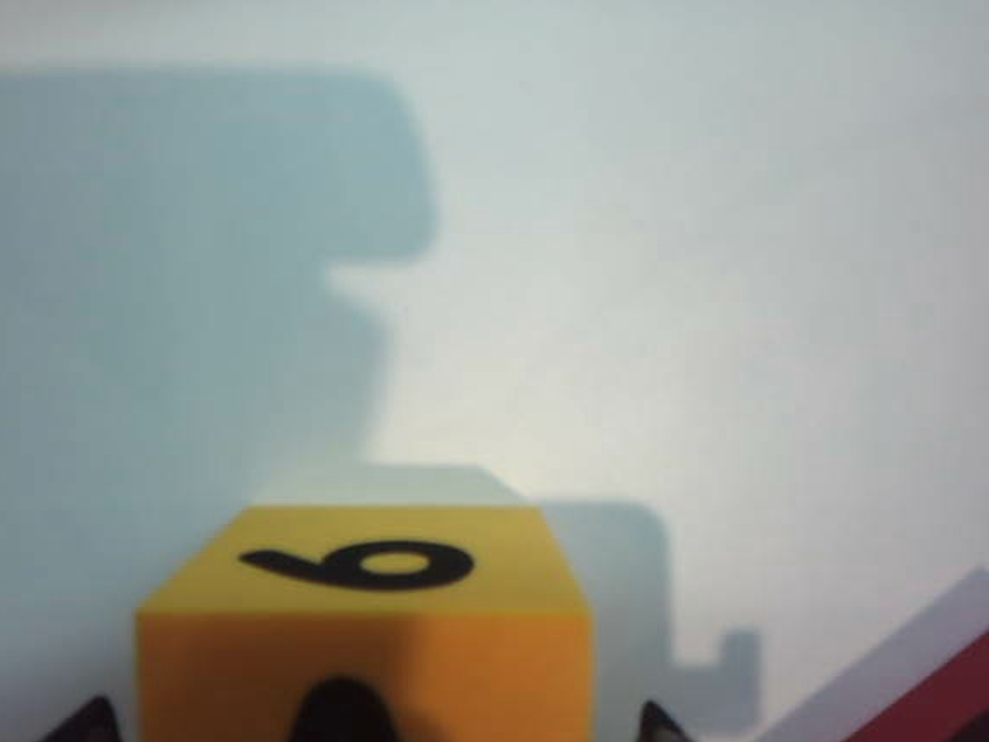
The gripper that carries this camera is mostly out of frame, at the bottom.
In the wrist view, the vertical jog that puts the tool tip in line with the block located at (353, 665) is 0.016 m up.
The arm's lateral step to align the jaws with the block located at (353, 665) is 0.001 m left.
